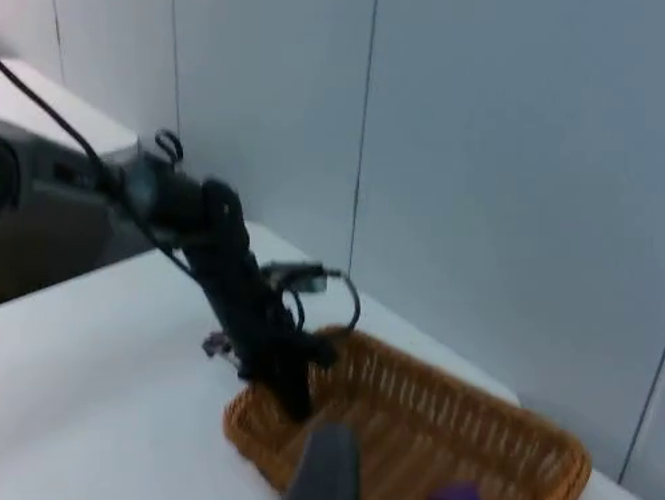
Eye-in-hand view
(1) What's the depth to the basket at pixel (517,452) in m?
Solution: About 0.782 m from the camera.
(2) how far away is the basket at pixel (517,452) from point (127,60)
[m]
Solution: The distance is about 0.921 m.
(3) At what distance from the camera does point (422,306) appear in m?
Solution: Maybe 1.004 m.
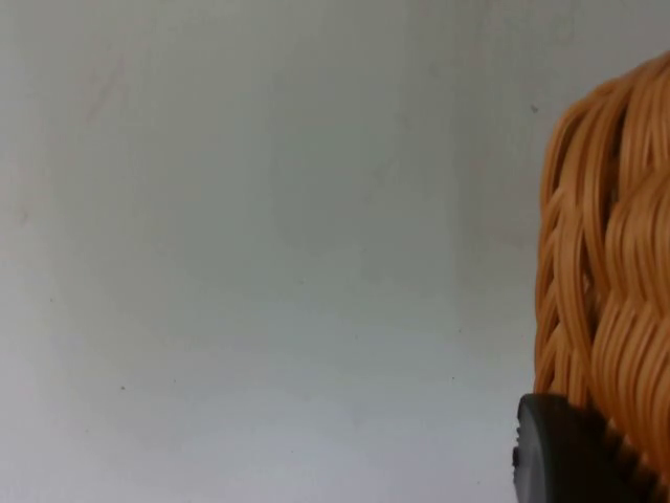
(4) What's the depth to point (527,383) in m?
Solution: About 0.318 m from the camera.
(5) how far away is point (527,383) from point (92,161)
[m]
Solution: The distance is about 0.222 m.
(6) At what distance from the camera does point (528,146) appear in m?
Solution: Maybe 0.306 m.
